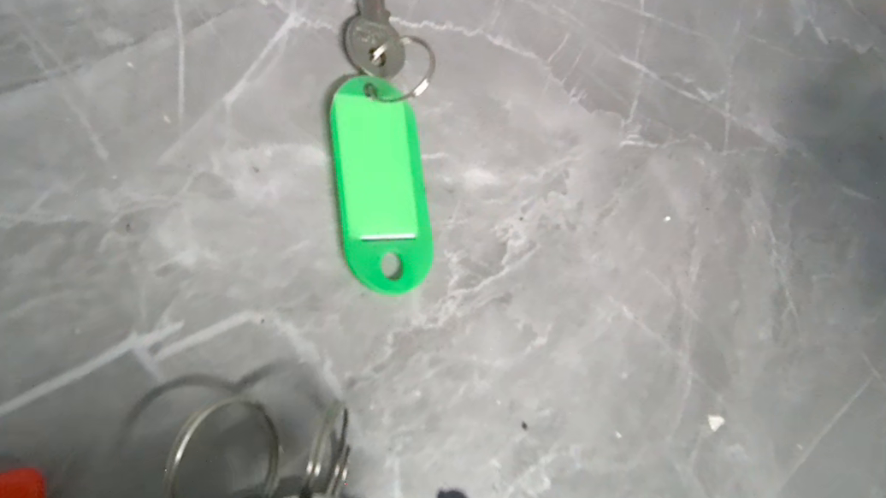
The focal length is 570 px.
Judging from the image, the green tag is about 4.9 cm long.
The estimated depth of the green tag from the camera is 13.2 cm.
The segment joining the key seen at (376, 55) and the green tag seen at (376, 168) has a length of 2.9 cm.
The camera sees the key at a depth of 14.2 cm.
